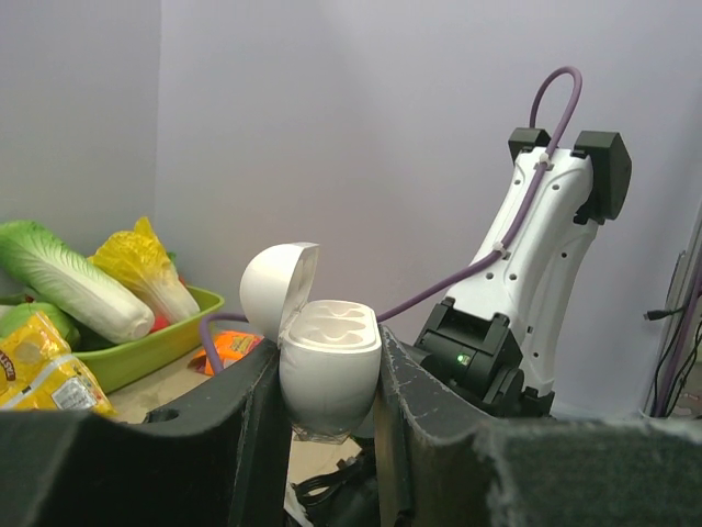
> Can you measure the spot at pixel x=630, y=327 to the case at x=329, y=361? I need it in cm. Number only.
75.3
> Which of the spot at pixel x=630, y=327 and the spot at pixel x=274, y=412 is the camera farther from?
spot at pixel x=630, y=327
> Could you check if the case at x=329, y=361 is closer to the camera than 6 cm? True or false?
False.
> Range to the spot at pixel x=181, y=133? I need it in cm. Number only.
89.4
> How far does the spot at pixel x=27, y=54 lie from the point of view of this shot? I need it in cm. Number only.
65.0
> Compute the depth of the spot at pixel x=520, y=152 in camera coordinates. I need it in cm. Number only.
40.7
> I'd like the distance from the camera to the spot at pixel x=340, y=387. I need it in cm. Number only.
11.2
